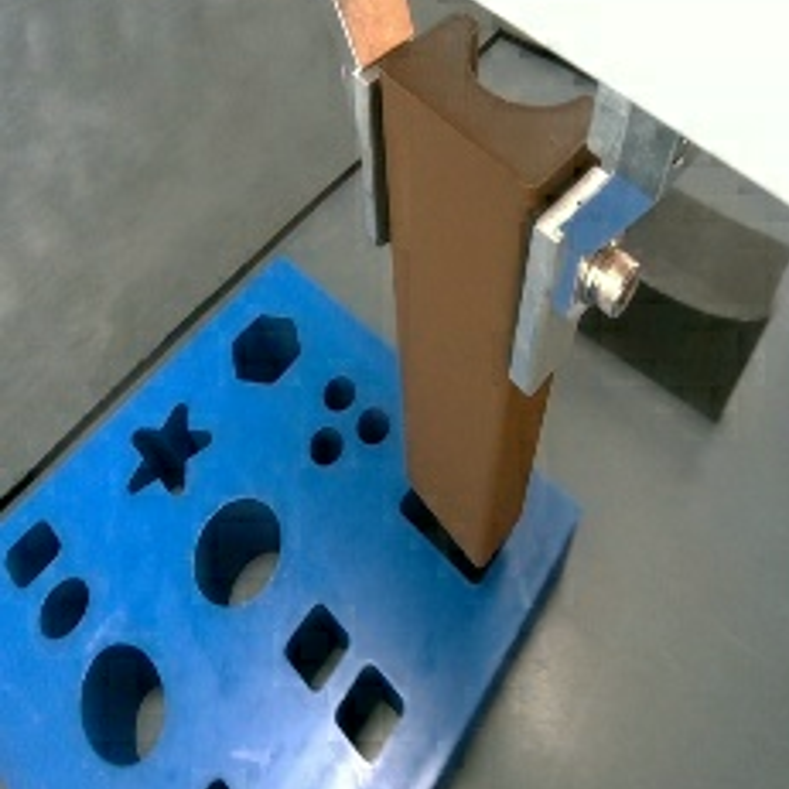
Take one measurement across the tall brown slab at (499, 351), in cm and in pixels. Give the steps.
Real size ≈ 14.0 cm
Edges: (485, 92), (510, 532)
Apparent size = √((510 - 485)² + (532 - 92)²) = 441 px
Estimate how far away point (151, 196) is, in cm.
38.2
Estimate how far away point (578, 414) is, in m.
0.349
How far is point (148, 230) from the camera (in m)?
0.380
